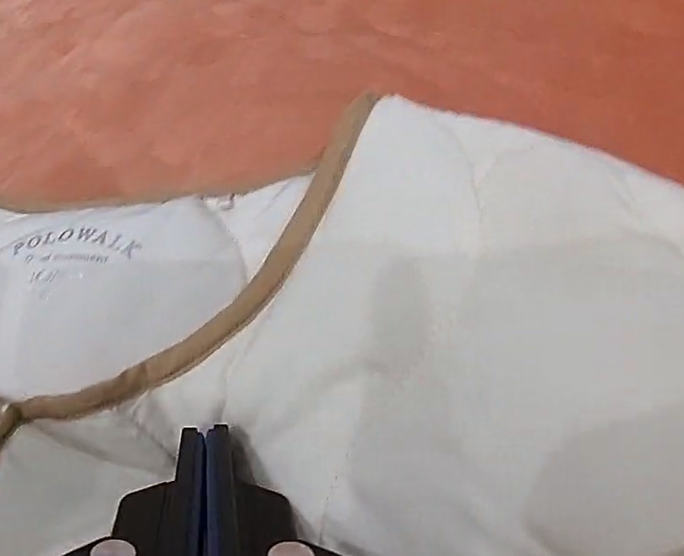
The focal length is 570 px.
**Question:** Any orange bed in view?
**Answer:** Yes

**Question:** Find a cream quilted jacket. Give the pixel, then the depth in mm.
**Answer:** (x=579, y=390), 103 mm

